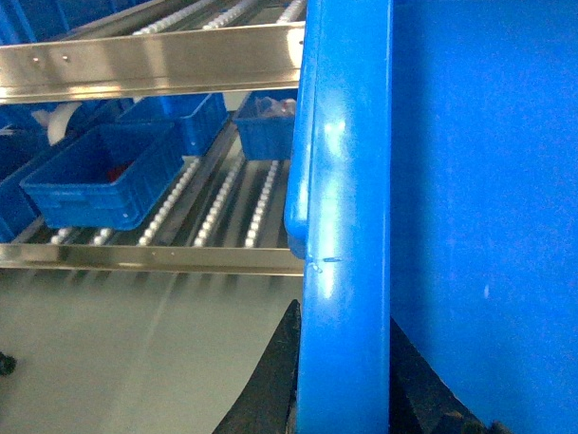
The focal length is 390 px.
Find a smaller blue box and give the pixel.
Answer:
[98, 175]

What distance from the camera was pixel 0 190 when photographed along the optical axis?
3.714 ft

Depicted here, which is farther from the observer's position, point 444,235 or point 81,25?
point 81,25

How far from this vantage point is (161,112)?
1688mm

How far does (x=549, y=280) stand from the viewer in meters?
0.205

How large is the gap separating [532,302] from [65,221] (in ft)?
4.186

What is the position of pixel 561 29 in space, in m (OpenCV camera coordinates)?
(0.178, -0.123, 0.251)

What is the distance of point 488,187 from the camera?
0.752ft

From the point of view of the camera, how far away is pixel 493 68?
9.70 inches

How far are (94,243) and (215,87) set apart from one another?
757 mm

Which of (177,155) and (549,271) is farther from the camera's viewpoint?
(177,155)

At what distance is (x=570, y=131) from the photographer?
227mm

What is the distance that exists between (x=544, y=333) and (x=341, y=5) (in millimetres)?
197

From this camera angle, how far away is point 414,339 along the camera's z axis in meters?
0.204

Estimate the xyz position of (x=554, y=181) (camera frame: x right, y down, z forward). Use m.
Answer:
(0.155, -0.021, 0.221)

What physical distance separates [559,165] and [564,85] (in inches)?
2.20

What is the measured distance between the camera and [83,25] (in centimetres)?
83.6

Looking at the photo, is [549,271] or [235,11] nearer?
[549,271]
